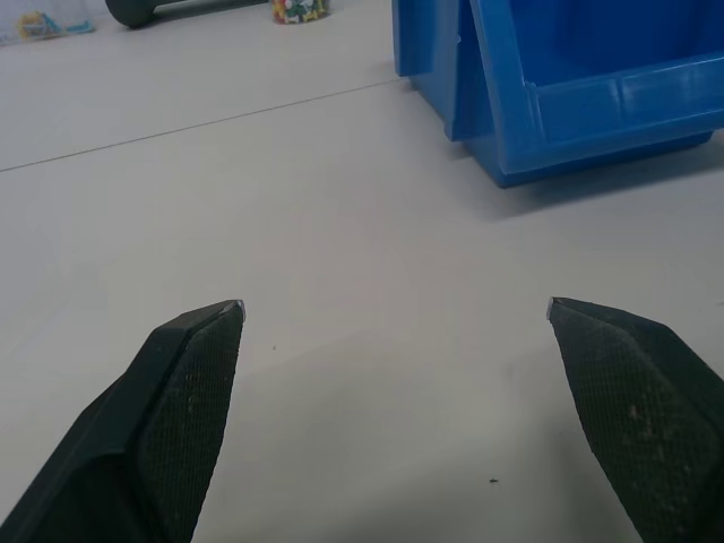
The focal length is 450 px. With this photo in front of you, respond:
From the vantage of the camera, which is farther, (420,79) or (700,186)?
(420,79)

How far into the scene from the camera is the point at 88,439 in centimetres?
5.9

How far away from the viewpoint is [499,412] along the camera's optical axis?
0.107 meters

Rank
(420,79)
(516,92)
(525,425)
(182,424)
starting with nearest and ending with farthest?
(182,424)
(525,425)
(516,92)
(420,79)

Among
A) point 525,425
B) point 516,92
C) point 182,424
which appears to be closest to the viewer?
point 182,424

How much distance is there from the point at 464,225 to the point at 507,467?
9.0 cm

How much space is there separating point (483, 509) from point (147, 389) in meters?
0.072

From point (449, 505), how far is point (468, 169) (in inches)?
5.41

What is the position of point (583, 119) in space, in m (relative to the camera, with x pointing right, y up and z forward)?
(0.079, 0.055, 0.158)

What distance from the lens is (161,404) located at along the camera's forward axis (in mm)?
63

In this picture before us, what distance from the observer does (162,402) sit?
0.064m

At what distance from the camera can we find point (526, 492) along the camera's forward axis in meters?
0.093

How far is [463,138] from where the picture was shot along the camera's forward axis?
7.77 inches

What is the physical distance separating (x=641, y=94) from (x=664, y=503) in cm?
14.7

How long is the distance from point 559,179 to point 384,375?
0.117 meters

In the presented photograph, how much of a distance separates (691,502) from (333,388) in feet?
0.243

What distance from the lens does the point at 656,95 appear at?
0.519 feet

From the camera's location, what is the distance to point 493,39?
0.152 meters

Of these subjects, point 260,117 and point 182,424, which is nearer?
point 182,424

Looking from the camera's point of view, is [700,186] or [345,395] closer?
[345,395]

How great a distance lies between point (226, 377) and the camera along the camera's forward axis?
88 millimetres

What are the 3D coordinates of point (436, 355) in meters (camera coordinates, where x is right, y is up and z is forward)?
(0.020, -0.023, 0.122)

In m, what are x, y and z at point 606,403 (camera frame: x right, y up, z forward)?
(0.043, -0.023, 0.078)
